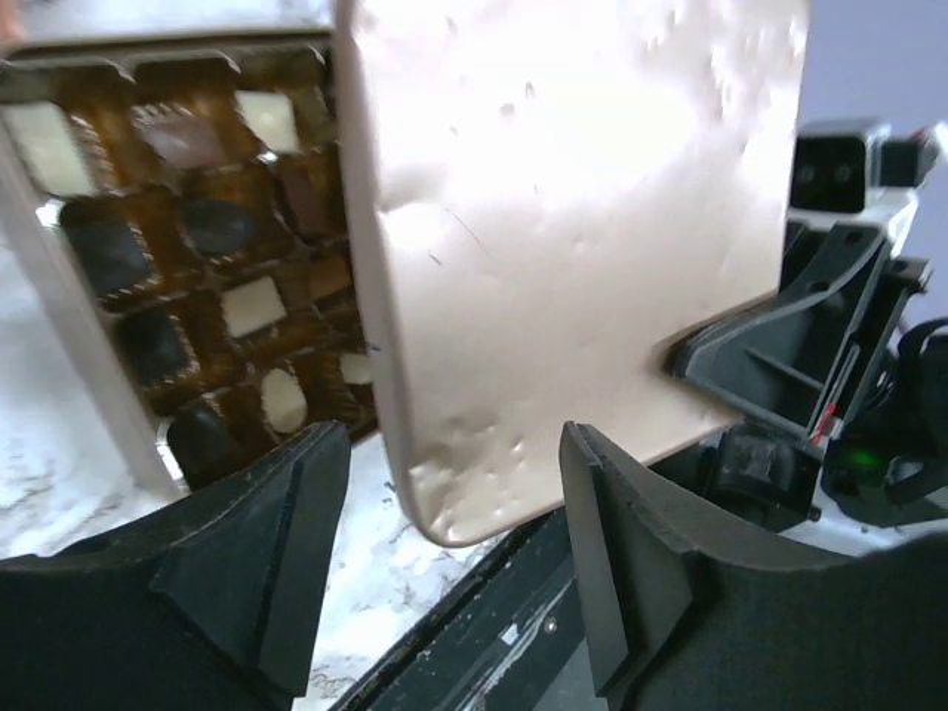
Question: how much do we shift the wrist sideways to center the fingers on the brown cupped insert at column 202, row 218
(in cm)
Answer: 10.9 cm left

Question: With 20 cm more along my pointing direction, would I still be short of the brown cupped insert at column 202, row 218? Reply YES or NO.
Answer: NO

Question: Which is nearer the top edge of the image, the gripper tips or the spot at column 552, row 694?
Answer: the gripper tips

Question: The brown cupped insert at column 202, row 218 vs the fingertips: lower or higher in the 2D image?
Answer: higher

